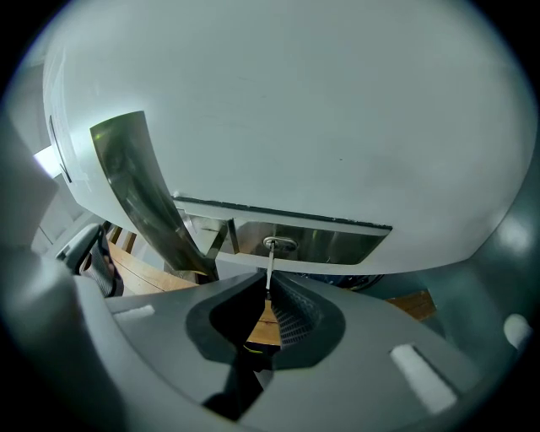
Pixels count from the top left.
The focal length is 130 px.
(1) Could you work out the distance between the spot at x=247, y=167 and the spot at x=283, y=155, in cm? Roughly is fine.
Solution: 4 cm
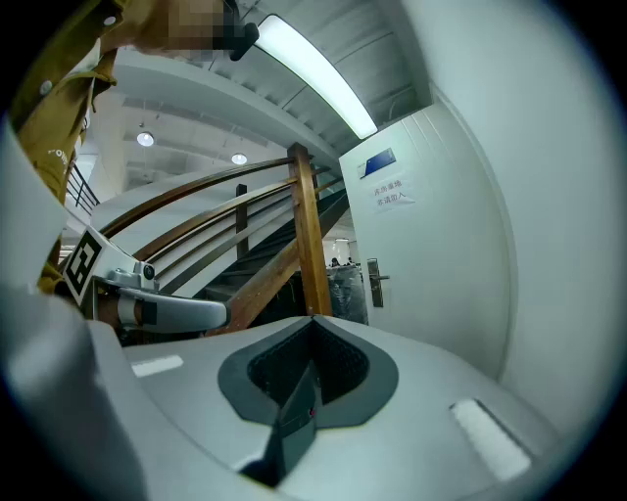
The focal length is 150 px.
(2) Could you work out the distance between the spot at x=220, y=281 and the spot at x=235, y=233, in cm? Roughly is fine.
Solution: 82 cm
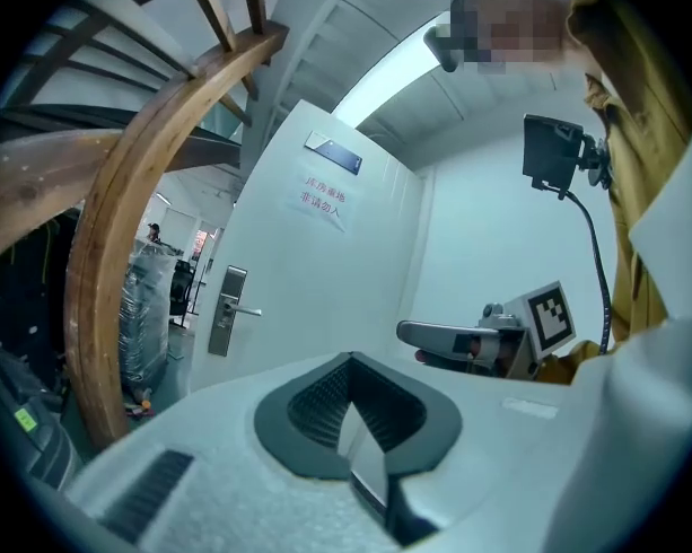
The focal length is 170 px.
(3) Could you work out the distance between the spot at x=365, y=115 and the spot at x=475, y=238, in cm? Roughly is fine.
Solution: 98 cm
